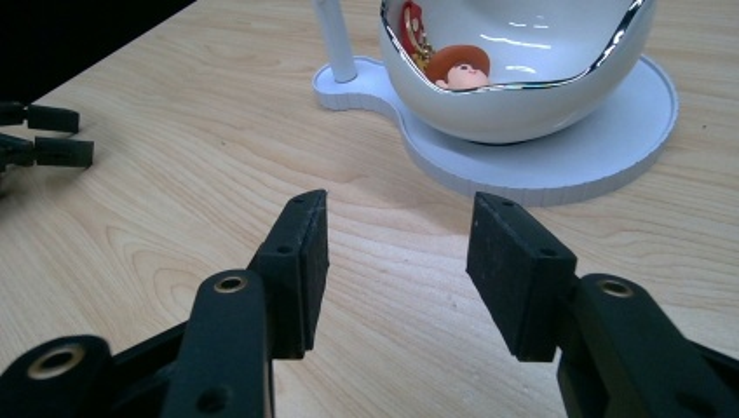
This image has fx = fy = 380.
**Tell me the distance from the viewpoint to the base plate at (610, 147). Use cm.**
20.9

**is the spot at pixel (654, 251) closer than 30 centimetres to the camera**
yes

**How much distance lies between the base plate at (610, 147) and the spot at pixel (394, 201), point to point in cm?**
12.5

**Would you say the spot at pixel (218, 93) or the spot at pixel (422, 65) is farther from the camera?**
spot at pixel (218, 93)

